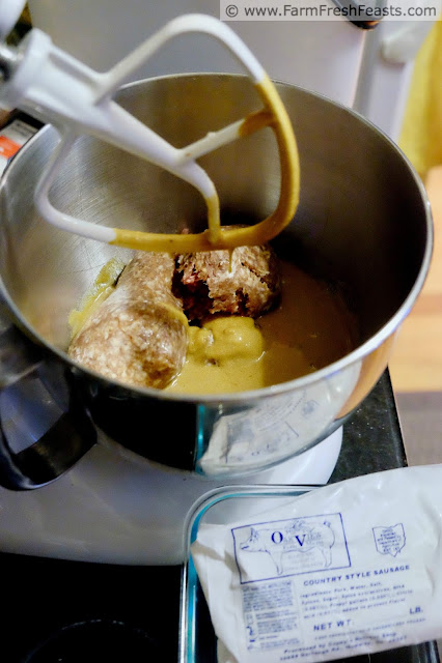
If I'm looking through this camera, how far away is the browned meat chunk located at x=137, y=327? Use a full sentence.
The scene depth at the browned meat chunk located at x=137, y=327 is 533 mm.
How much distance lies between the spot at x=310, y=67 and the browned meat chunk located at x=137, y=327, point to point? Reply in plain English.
Straight-line distance, the spot at x=310, y=67 to the browned meat chunk located at x=137, y=327: 190 mm.
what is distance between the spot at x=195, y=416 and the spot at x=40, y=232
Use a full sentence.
A straight line from the spot at x=195, y=416 to the spot at x=40, y=232 would be 174 mm long.
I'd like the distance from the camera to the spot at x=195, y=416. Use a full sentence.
Along the camera's viewing axis, the spot at x=195, y=416 is 418 mm out.
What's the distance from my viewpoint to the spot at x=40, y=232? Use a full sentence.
The distance between the lens and the spot at x=40, y=232 is 530 mm.
